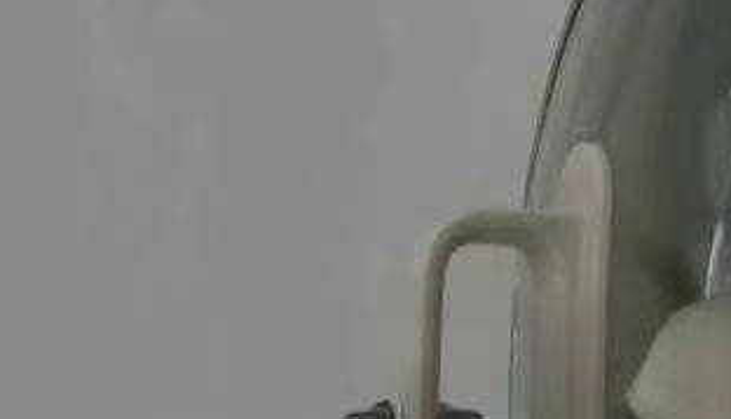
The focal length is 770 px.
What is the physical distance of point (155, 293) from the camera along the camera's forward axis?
1.740ft

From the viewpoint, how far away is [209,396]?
0.527 m

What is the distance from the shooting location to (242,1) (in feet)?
1.786

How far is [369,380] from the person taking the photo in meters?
0.534

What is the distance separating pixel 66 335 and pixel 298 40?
10.13 inches

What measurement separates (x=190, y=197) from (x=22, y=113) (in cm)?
12.9

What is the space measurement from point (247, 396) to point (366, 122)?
207 millimetres

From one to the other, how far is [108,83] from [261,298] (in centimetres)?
18.3

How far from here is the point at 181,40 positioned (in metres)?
0.543

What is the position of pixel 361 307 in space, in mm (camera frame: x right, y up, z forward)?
(-2, -69, 536)

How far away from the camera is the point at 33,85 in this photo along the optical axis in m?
0.535

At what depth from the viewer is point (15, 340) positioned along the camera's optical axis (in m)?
0.522

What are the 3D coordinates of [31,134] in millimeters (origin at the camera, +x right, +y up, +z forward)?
(-229, 51, 533)

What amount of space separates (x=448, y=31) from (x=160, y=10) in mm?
201

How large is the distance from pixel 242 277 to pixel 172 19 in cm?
18.6

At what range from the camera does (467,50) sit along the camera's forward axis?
1.762 feet

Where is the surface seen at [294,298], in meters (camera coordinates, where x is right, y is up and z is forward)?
(-0.049, -0.062, 0.535)

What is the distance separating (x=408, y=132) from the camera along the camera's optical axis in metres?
0.542
